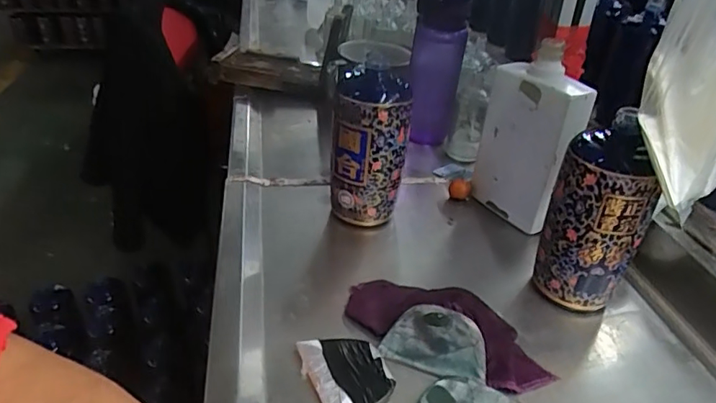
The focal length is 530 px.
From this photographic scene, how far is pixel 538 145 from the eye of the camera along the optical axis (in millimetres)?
577

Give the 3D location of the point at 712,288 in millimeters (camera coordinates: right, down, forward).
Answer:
(345, 85, 513)

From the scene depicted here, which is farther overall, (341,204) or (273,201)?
(273,201)

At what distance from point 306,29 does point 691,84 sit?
105.5 centimetres

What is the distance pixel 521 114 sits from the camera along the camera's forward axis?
22.68 inches

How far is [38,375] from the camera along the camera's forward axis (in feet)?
0.866

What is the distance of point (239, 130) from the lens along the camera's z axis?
79.1 centimetres

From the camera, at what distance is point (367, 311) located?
0.471 m

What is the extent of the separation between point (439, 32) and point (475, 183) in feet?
0.761

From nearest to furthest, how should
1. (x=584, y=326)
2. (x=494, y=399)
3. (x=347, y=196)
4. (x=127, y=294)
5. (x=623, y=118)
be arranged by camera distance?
(x=494, y=399), (x=623, y=118), (x=584, y=326), (x=347, y=196), (x=127, y=294)

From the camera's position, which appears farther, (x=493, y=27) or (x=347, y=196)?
(x=493, y=27)

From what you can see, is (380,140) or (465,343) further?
(380,140)

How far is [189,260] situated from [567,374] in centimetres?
90.5

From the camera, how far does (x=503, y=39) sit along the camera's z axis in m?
1.197

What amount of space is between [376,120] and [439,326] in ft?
0.690

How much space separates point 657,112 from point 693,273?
0.769ft

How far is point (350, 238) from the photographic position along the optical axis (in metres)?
0.608

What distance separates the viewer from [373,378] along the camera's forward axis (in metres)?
0.414

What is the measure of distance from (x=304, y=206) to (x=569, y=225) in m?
0.324

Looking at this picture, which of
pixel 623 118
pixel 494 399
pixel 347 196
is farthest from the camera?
pixel 347 196

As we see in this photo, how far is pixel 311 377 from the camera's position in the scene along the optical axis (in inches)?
16.14

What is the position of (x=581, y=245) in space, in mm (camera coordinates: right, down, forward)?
(197, 39, 463)

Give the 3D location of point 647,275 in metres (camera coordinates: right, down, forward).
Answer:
(0.322, 0.082, 0.587)
